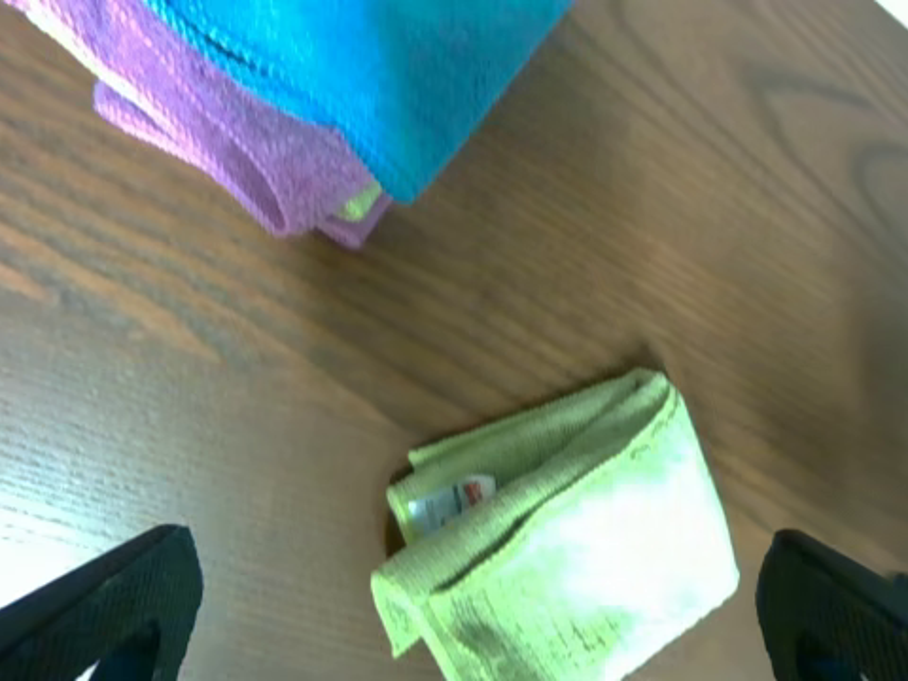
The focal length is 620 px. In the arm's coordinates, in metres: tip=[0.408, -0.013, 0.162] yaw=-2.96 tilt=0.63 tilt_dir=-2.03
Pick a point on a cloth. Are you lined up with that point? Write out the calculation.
Cloth: pixel (576, 570)
Spot straight below the gripper: (304, 436)
Offset right in the picture: about 0.112 m
Offset up in the picture: about -0.059 m
Picture right, in the arm's axes = (cos(yaw), sin(yaw)) = (cos(-2.96), sin(-2.96)) = (-0.984, -0.181)
Picture up, in the arm's axes = (-sin(yaw), cos(yaw)) = (0.181, -0.984)
Move = offset right * picture right + offset up * picture up = 0.112 * (-0.984, -0.181) + (-0.059) * (0.181, -0.984) = (-0.121, 0.038) m
Target = tip + move = (0.408, -0.013) + (-0.121, 0.038) = (0.287, 0.025) m
Length of the move = sqrt((-0.121)^2 + 0.038^2) = 0.127 m
Lined up (within 0.02 m)? 0.127 >= 0.02, so no
